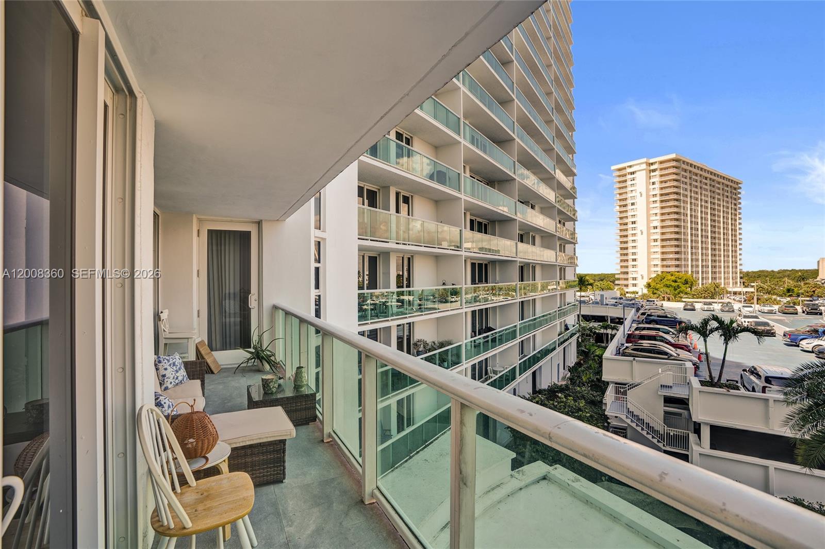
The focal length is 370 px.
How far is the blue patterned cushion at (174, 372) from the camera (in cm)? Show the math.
Edge pixels: (158, 355), (170, 389)
Actual size: about 38.0 cm
Size in the image = sqrt((170 - 158)^2 + (389 - 355)^2) = 36 px
Depth = focal length * actual size / size in the image = 370 * 38.0 / 36 = 390.6 cm
